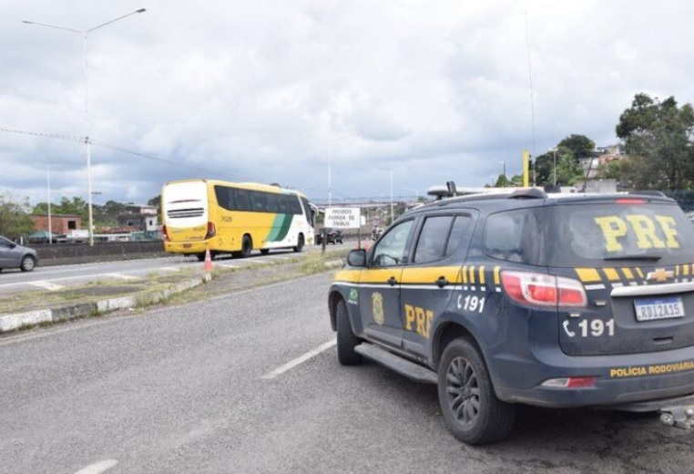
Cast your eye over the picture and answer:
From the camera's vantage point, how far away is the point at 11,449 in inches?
177

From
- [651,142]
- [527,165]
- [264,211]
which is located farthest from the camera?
[651,142]

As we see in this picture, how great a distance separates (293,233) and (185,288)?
61.3 ft

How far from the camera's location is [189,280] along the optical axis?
634 inches

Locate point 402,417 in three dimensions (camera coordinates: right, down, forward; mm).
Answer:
(440, 1442, 5043)

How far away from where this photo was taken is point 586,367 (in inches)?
150

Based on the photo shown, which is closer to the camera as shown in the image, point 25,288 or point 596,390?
point 596,390

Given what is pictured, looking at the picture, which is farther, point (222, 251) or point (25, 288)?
point (222, 251)

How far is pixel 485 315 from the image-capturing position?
416cm

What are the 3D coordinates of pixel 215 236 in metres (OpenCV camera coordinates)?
(-5.44, -0.02, 26.11)

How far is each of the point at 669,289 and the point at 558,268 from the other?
754 mm

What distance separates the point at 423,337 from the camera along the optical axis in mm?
5070

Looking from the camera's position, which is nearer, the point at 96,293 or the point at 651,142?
the point at 96,293

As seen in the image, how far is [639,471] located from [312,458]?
2.04 m

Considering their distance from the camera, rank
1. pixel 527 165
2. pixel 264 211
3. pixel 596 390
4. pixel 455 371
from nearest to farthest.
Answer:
pixel 596 390 → pixel 455 371 → pixel 527 165 → pixel 264 211

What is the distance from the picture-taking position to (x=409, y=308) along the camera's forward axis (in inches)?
209

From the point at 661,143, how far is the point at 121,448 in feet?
185

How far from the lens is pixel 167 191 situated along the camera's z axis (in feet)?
86.8

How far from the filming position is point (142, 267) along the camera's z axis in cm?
2280

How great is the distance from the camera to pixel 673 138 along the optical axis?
51.9 metres

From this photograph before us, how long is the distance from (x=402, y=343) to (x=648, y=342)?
210 centimetres

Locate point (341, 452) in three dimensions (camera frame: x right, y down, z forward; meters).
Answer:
(-0.03, 1.46, 4.28)

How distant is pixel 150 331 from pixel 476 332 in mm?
6499
